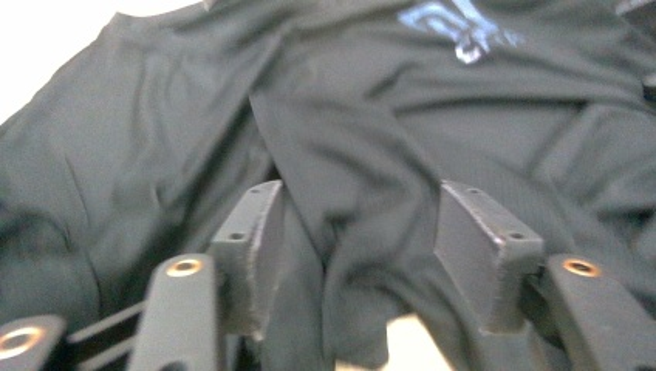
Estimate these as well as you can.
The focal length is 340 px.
Distance from camera: which is greater, point x=432, y=102 or point x=51, y=164?
point x=432, y=102
Camera distance of the shirt at pixel x=372, y=139, in centimetres? Number only.
19.1
I'm trying to figure out if point x=138, y=93 or point x=178, y=19 is closer to the camera. Which?
point x=138, y=93
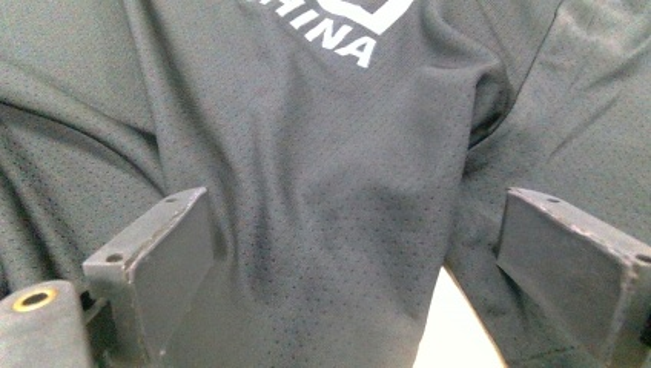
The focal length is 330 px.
Distance from camera: which is greater, the logo lettering at pixel x=330, y=36 or point x=280, y=131?
logo lettering at pixel x=330, y=36
Camera distance of point x=295, y=126, in centimetres? Number only.
11.7
I'm trying to figure out if point x=430, y=174 or point x=146, y=52 is closer to the camera. Which?
point x=430, y=174
